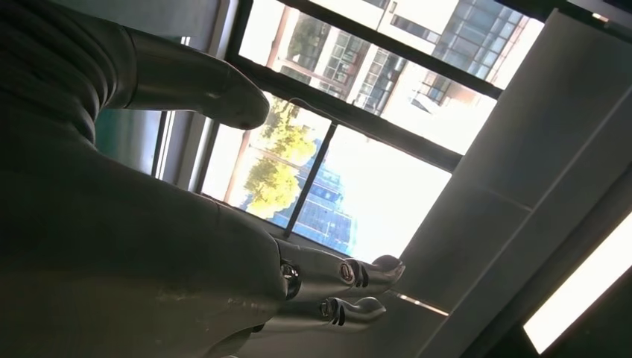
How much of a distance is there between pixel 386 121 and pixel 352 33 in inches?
24.51

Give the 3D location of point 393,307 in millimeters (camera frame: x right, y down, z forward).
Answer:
(613, 968, 2486)

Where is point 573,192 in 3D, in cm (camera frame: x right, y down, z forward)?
(161.3, 5.7, 198.1)

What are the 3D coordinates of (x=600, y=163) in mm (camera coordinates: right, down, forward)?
(1719, -116, 1914)

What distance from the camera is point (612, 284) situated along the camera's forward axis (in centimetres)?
131.0

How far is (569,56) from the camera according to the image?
1.800m

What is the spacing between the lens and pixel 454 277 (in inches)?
91.55

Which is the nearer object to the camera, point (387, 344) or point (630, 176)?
point (630, 176)

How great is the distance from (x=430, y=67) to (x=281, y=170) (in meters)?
1.259

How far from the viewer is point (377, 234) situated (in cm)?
251.2

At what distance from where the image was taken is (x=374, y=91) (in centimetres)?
221.3

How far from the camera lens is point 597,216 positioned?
76.94 inches

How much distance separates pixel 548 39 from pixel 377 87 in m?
0.995

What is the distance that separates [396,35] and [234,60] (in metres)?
1.100

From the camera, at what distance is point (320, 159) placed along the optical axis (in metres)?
2.341

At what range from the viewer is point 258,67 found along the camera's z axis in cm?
221.5

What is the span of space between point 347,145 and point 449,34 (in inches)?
38.00

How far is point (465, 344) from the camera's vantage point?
2.360 meters

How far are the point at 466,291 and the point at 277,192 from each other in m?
1.580
